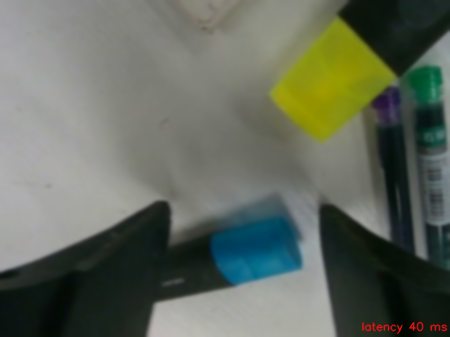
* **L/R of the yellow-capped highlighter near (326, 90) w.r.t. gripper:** right
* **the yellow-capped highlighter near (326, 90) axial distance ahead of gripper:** 5 mm
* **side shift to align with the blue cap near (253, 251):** 5 mm right
